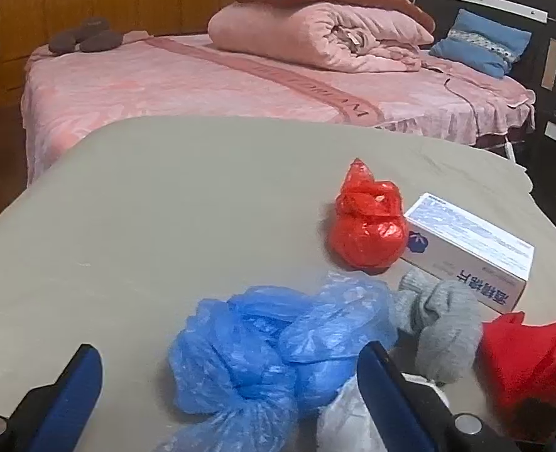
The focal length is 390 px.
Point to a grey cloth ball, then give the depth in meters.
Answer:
[443, 318], 0.170 meters

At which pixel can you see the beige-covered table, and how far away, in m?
(104, 217), 0.280 m

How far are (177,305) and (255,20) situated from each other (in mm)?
1252

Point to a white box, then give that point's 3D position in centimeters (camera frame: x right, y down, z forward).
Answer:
(468, 249), at (13.0, 1.4, 23.8)

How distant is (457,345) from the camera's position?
159mm

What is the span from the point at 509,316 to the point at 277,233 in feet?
0.565

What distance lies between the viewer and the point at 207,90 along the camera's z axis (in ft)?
2.770

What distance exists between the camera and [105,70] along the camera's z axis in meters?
1.053

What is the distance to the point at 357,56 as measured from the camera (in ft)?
3.875

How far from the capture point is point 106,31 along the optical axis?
154.4 cm

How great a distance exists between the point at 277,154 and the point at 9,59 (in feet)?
9.829

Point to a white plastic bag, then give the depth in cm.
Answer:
[355, 444], 12.6 cm

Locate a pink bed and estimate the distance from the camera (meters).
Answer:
[242,85], 0.901 meters

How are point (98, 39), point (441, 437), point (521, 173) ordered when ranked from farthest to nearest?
point (98, 39), point (521, 173), point (441, 437)

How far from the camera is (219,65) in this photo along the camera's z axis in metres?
1.126

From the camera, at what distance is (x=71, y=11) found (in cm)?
234.2

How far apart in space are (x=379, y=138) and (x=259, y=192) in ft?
0.697

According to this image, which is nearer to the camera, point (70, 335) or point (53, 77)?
point (70, 335)

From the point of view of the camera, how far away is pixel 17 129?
1.970 metres

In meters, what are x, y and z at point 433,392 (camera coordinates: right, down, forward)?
(0.041, 0.042, 0.087)

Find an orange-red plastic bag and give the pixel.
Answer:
(368, 224)

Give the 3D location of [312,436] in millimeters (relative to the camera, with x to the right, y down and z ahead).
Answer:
(18, 93, 153)

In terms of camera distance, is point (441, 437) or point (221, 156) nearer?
point (441, 437)
